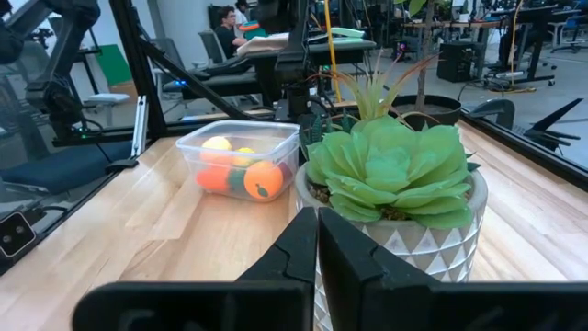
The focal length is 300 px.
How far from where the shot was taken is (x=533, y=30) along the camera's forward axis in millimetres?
3295

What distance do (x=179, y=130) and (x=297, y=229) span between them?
2.380ft

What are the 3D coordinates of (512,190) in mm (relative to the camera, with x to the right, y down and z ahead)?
(302, 32, 407)

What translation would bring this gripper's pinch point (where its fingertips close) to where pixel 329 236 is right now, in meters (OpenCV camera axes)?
(0.000, 0.001, -0.025)

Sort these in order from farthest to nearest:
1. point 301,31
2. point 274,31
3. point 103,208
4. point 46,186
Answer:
point 46,186 > point 301,31 > point 274,31 > point 103,208

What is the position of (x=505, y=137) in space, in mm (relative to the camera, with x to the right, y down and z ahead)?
(390, -56, 541)

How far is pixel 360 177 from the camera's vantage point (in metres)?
0.18

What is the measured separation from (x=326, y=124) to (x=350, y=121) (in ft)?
0.06

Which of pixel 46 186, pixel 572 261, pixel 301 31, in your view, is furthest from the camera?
pixel 46 186

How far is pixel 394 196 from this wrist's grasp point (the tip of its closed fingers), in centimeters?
6.7

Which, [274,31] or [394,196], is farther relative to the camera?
[274,31]

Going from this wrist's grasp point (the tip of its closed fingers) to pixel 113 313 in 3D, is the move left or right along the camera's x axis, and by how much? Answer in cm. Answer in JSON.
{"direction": "left", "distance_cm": 3.2}

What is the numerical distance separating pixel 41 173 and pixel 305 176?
1.52 meters

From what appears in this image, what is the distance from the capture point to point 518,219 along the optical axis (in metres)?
0.35

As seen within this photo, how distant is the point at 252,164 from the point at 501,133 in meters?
0.47

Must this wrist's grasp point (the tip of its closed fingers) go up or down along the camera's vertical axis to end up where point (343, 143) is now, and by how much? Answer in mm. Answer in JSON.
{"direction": "up", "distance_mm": 34}

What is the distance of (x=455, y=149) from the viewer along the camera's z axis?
0.17 m

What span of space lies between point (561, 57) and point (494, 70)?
4.464 ft

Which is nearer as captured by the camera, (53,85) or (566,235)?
(566,235)

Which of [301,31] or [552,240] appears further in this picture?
[301,31]

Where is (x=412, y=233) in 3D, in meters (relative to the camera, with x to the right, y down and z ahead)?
(0.067, 0.036, 0.165)

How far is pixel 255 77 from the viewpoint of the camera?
3.552ft

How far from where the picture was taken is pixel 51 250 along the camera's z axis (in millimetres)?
375

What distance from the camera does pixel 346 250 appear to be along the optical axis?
0.07 meters

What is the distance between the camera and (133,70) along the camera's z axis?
678 mm

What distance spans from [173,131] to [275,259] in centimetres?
74.7

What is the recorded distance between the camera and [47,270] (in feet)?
1.12
